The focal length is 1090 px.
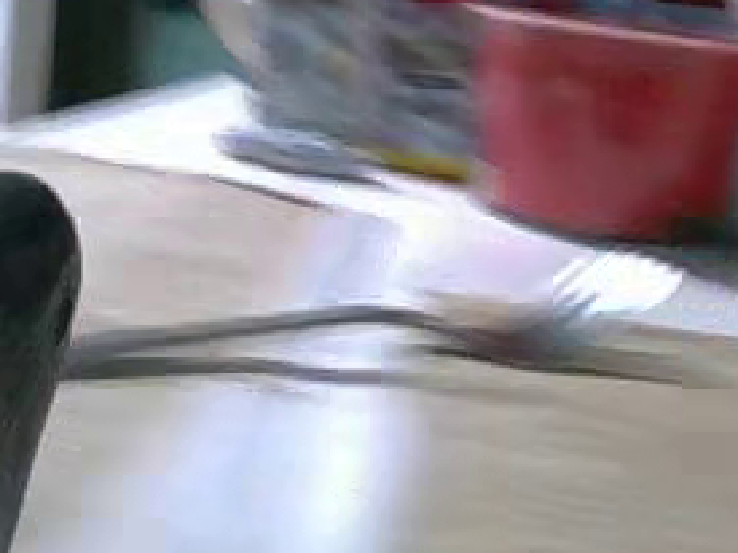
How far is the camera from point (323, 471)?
217mm

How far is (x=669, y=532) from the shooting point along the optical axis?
0.693 ft

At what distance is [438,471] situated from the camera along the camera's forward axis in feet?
0.733

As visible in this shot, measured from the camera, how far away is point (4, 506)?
0.274ft

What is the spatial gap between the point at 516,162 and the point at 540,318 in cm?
13.6

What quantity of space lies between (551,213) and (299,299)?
0.161m

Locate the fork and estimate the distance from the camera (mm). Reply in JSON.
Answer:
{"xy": [481, 331], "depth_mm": 307}

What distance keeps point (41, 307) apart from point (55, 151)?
0.377 metres

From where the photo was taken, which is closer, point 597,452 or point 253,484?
point 253,484

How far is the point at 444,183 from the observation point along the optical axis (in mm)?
522

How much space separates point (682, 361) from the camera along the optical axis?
1.004 feet

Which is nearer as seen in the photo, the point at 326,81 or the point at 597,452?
the point at 597,452

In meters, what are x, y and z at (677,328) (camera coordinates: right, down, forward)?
(0.093, 0.015, 0.335)

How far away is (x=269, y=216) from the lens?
403 mm

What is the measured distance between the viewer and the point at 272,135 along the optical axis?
521 mm

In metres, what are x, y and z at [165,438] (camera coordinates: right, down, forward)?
(-0.041, 0.032, 0.222)

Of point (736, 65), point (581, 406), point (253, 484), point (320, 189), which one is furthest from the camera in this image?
point (320, 189)

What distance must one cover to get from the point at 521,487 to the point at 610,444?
35 mm
